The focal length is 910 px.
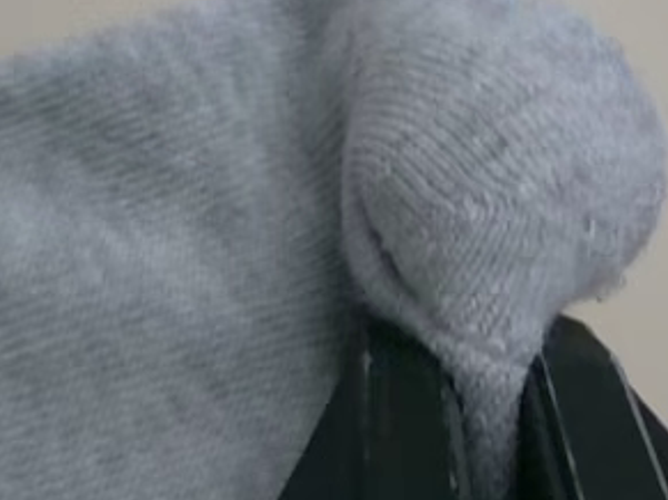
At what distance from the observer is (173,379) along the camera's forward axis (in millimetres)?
82

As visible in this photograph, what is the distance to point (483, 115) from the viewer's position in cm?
7.5

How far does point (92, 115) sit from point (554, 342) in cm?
4.9

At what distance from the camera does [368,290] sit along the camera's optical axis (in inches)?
3.11

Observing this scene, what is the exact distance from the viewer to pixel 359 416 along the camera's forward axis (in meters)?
0.07

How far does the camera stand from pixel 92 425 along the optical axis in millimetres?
79

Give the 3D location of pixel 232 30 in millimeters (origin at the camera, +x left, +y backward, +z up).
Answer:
(11, -97, 23)

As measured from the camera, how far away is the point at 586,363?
72 millimetres

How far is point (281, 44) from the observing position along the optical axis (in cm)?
9.7

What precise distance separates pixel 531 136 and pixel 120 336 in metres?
0.04

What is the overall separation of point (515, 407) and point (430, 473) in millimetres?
11

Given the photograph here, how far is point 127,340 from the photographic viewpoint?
8.3 centimetres

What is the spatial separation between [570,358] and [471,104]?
0.02m

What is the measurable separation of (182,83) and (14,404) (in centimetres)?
3.6

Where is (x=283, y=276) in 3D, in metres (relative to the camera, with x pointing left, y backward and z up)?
(0.005, -0.089, -0.003)

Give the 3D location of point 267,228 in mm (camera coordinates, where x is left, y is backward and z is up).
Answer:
(7, -91, 2)

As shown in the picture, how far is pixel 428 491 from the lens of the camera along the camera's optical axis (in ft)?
0.21
